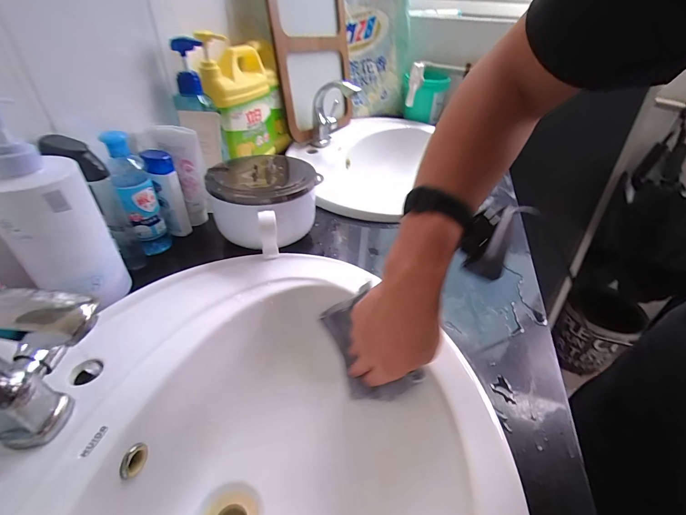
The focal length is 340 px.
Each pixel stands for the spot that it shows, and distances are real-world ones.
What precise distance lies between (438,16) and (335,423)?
1042 mm

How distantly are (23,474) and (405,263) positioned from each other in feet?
1.116

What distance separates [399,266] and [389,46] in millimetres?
878

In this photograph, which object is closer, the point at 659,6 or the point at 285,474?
the point at 659,6

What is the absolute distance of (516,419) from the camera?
324 mm

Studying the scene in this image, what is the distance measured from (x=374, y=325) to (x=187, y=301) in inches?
9.21

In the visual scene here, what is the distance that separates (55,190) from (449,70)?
0.979 metres

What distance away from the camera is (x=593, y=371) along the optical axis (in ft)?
3.845

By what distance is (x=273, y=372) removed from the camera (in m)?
0.427

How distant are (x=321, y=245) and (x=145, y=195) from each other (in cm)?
25.1

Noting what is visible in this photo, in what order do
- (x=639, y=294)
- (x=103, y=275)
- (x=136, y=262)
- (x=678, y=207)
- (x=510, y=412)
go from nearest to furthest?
(x=510, y=412) → (x=103, y=275) → (x=136, y=262) → (x=678, y=207) → (x=639, y=294)

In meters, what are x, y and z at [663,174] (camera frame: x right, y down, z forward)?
(0.876, -0.225, 0.918)

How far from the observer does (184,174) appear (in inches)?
19.55

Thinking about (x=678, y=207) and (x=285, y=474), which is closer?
(x=285, y=474)

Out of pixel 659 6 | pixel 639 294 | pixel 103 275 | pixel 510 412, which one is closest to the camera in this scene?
pixel 659 6

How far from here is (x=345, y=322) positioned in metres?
0.424

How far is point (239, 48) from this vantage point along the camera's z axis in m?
0.578

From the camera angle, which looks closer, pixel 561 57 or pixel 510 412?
pixel 561 57

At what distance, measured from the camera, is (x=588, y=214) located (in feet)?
3.271

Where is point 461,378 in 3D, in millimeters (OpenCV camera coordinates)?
(121, 123, 342)

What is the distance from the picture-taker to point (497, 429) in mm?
314

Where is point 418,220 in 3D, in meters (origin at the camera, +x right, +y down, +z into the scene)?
(0.067, -0.033, 0.299)

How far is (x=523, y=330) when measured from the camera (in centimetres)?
42.2
